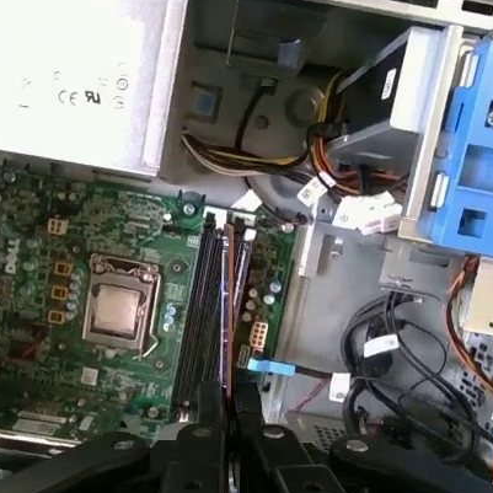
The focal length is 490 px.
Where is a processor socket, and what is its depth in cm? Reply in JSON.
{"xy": [124, 284], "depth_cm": 35.8}
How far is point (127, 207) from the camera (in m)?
0.354
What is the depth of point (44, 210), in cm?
35.6
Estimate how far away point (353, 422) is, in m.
0.327
